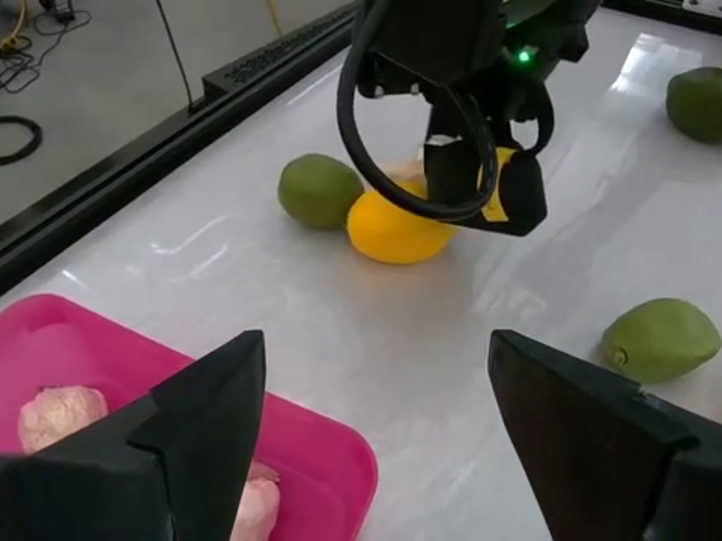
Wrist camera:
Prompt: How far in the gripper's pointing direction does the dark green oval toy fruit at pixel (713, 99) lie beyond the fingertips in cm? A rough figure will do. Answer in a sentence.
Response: Measured along the approach axis, the fingertips are short of the dark green oval toy fruit at pixel (713, 99) by 32 centimeters.

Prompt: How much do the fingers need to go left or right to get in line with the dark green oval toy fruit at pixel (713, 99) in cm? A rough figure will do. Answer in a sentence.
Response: The arm's lateral step to align the jaws with the dark green oval toy fruit at pixel (713, 99) is 30 centimeters right.

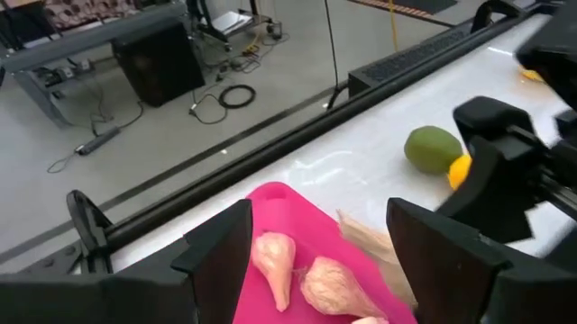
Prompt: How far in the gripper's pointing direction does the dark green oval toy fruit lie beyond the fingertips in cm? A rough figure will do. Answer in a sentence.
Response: Measured along the approach axis, the fingertips are short of the dark green oval toy fruit by 20 centimeters.

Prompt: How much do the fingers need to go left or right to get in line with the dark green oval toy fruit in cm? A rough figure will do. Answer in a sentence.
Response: The arm's lateral step to align the jaws with the dark green oval toy fruit is 14 centimeters right.

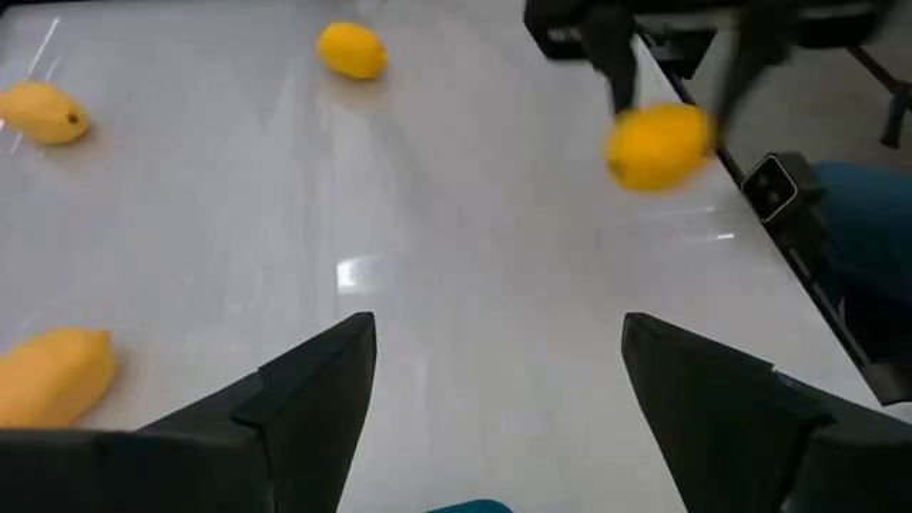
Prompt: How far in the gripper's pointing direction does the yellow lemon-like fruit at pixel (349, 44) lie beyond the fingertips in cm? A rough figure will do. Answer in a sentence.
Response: Measured along the approach axis, the fingertips are short of the yellow lemon-like fruit at pixel (349, 44) by 40 centimeters.

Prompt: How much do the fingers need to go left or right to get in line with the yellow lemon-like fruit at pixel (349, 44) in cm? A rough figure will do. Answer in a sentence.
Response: The arm's lateral step to align the jaws with the yellow lemon-like fruit at pixel (349, 44) is 12 centimeters left.

